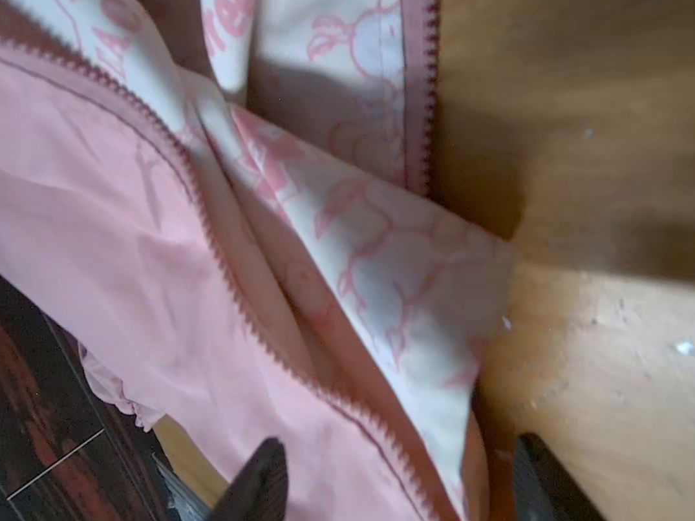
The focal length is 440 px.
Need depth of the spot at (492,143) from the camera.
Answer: 10.8 centimetres
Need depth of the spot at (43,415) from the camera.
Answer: 63.1 centimetres
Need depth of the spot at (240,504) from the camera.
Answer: 7.9 centimetres
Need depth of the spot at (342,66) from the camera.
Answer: 12.2 centimetres
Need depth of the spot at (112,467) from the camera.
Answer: 69.7 centimetres
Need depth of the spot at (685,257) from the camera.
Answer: 8.8 centimetres
